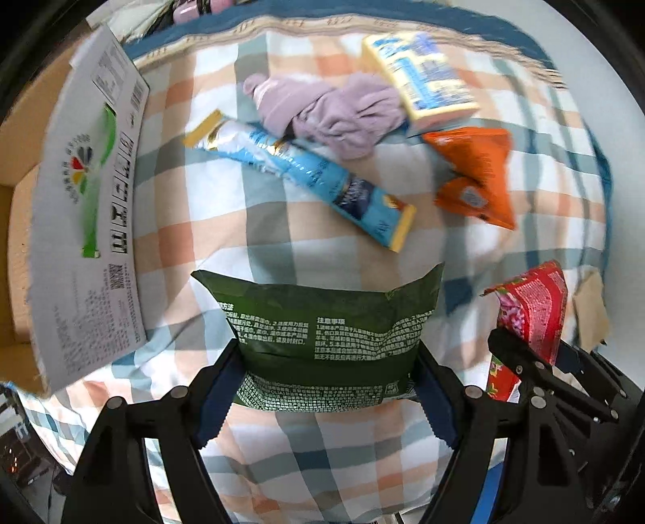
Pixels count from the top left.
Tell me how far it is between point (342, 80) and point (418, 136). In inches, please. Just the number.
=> 3.1
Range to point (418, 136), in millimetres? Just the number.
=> 169
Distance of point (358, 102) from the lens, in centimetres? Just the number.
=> 12.7
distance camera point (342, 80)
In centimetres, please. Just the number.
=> 16.1
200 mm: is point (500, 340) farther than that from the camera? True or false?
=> false
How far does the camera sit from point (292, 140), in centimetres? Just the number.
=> 16.1
